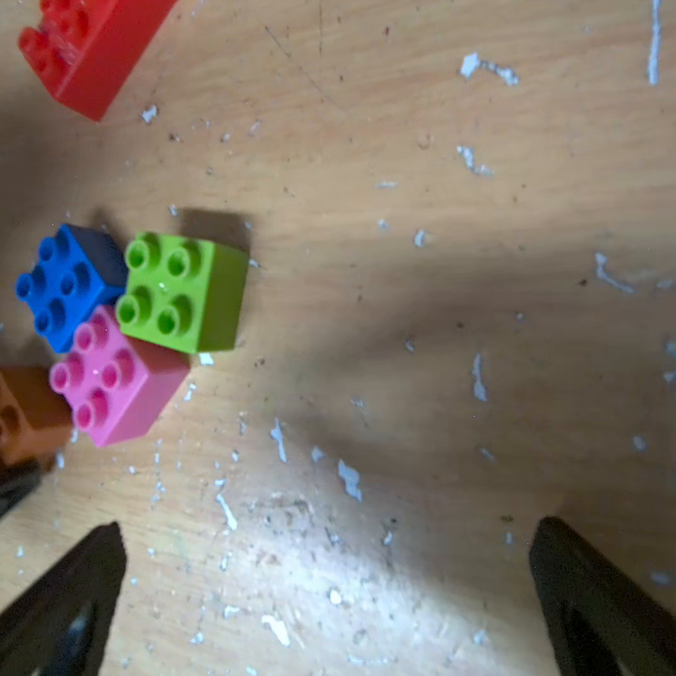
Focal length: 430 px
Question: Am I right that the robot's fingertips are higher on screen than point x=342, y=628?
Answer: Yes.

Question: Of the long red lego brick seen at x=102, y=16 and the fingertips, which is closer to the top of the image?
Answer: The long red lego brick seen at x=102, y=16 is closer to the top edge than the fingertips.

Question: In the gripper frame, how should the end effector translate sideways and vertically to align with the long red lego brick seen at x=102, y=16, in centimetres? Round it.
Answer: Shift 8 centimetres to the left and 10 centimetres up.

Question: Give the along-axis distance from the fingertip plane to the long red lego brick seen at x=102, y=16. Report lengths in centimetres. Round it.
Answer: 12 centimetres.

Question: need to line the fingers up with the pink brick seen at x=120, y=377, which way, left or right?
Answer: Pretty sure it's left.

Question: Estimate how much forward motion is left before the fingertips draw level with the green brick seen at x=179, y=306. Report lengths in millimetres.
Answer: Approx. 48 millimetres.

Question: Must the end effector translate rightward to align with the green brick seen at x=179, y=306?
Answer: no

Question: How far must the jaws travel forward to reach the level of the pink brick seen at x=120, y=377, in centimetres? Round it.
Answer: Looks like 4 centimetres.

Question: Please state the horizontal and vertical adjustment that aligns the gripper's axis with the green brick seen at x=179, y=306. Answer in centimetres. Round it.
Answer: Aligning the claw with the green brick seen at x=179, y=306 in gripper coordinates takes 4 centimetres to the left and 3 centimetres up.

